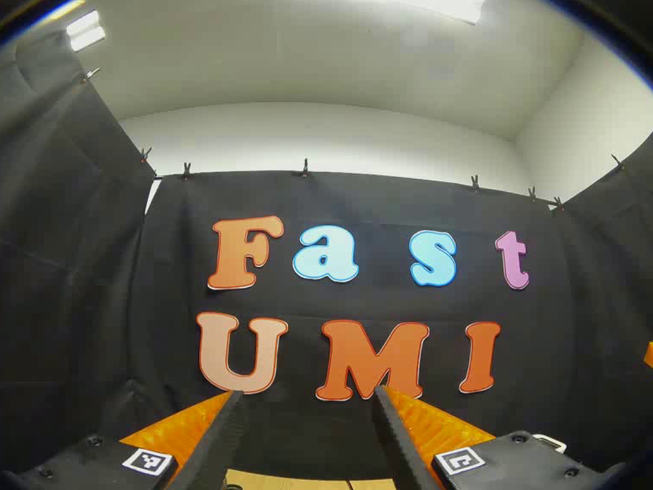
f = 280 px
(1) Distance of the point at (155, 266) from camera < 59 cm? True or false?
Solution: false
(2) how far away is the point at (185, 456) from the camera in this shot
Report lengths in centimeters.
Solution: 6.1 cm
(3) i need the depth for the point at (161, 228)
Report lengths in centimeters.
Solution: 93.9 cm
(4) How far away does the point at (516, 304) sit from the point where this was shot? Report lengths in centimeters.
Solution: 80.7 cm
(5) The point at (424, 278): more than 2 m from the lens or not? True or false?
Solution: false
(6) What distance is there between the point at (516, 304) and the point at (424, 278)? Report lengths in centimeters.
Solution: 39.8 cm
